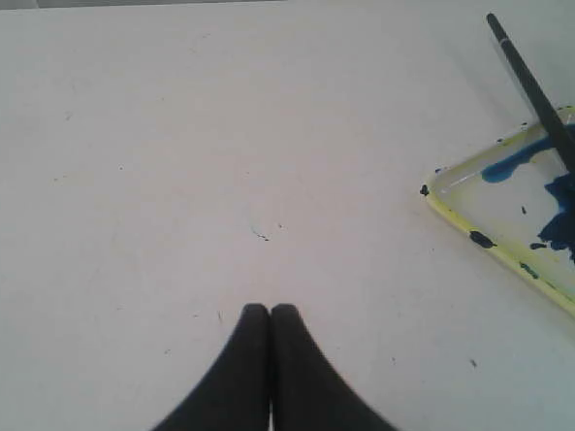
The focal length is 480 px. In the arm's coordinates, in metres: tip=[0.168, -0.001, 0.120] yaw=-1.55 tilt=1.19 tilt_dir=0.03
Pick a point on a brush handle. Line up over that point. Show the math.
Brush handle: at (527, 82)
Going straight down, the gripper lands: below the picture
Error right in the picture ≈ 0.223 m
Error up in the picture ≈ 0.315 m
Picture right, in the arm's axes = (cos(yaw), sin(yaw)) = (cos(-1.55), sin(-1.55)) = (0.021, -1.000)
Picture up, in the arm's axes = (-sin(yaw), cos(yaw)) = (1.000, 0.021)
Move = error right * picture right + error up * picture up = 0.223 * (0.021, -1.000) + 0.315 * (1.000, 0.021) = (0.320, -0.216) m
New position = tip + move = (0.168, -0.001) + (0.320, -0.216) = (0.488, -0.217) m
Length of the move = sqrt(0.320^2 + (-0.216)^2) = 0.386 m
Lined up to begin with (within 0.02 m)? 0.386 >= 0.02, so no
